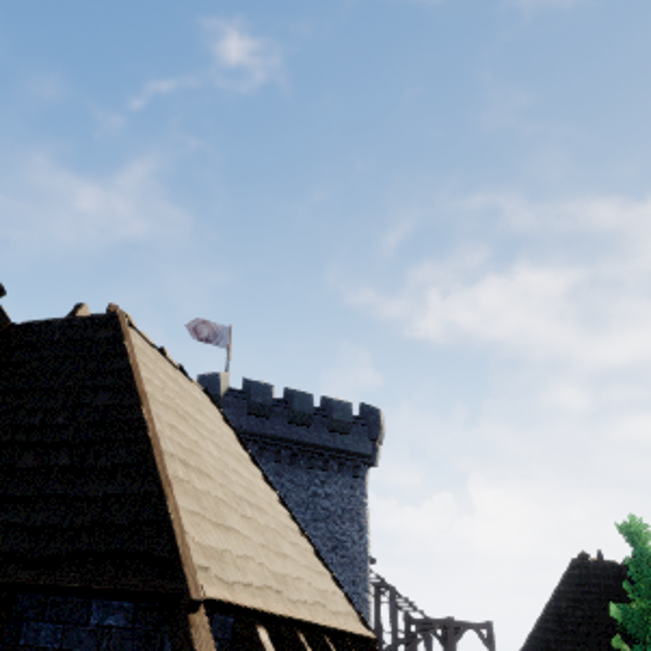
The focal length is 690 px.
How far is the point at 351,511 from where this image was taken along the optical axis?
3931 cm

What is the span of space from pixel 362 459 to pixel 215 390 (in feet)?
31.7

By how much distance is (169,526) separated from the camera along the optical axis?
4968mm

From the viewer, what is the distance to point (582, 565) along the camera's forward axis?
1002 inches

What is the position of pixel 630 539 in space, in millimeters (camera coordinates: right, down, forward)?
(8159, 5934, 21766)

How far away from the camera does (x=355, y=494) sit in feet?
131

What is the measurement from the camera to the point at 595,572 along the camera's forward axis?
25171mm

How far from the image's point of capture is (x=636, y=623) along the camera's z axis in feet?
67.2

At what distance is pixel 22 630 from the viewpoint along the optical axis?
5.16 m

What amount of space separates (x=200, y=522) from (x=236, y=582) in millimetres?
553

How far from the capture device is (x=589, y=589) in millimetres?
24682

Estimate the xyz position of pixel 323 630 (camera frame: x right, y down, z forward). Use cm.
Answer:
(-12, 337, 797)

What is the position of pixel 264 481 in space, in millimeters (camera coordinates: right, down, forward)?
(-1022, 2356, 10663)

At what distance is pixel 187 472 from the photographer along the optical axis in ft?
20.7
